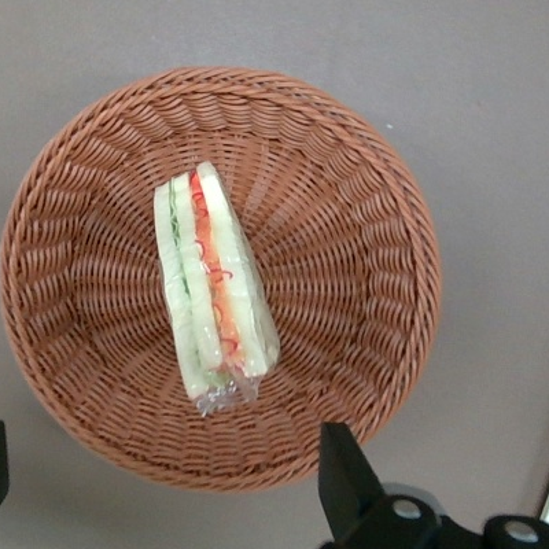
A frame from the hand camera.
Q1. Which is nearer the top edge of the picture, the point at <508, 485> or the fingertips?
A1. The fingertips.

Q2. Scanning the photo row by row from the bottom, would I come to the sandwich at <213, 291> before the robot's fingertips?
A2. No.

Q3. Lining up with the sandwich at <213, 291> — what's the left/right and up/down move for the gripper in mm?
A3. Right 17 mm and up 11 mm.

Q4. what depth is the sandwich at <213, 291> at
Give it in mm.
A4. 302 mm.

